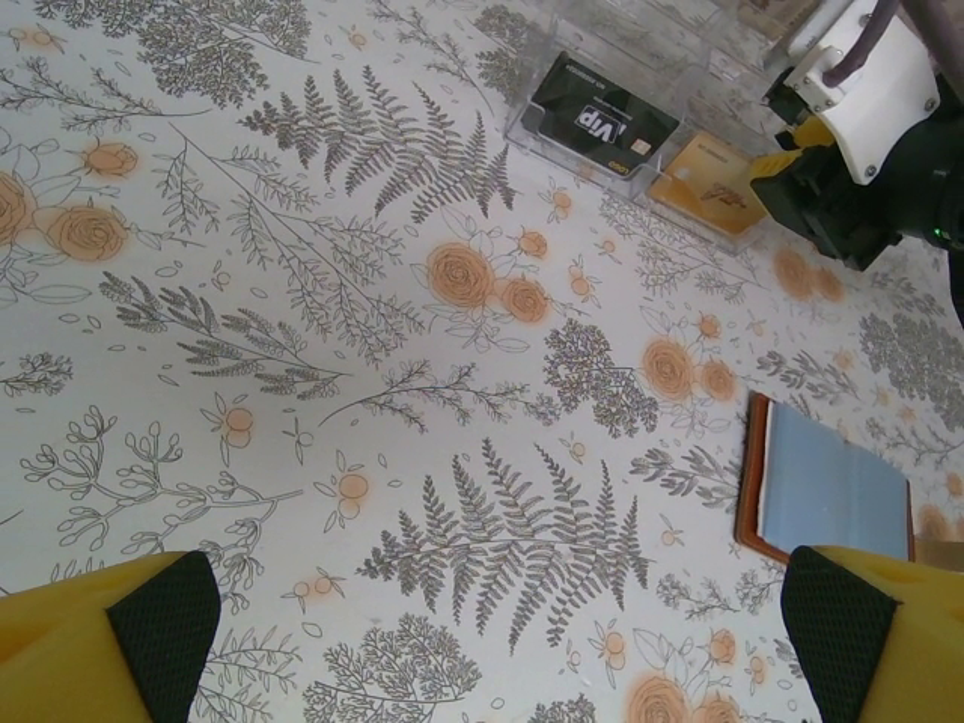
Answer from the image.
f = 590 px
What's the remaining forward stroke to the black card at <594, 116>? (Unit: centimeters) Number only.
32.9
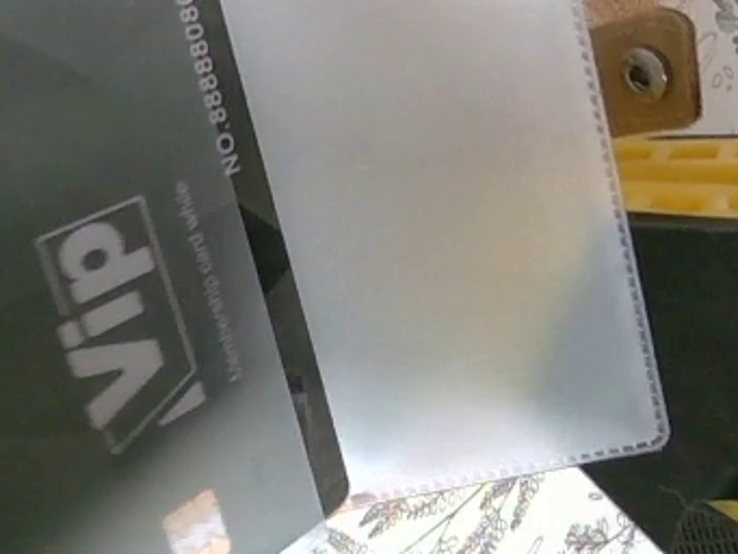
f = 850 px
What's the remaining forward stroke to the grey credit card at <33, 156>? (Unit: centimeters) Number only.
2.1
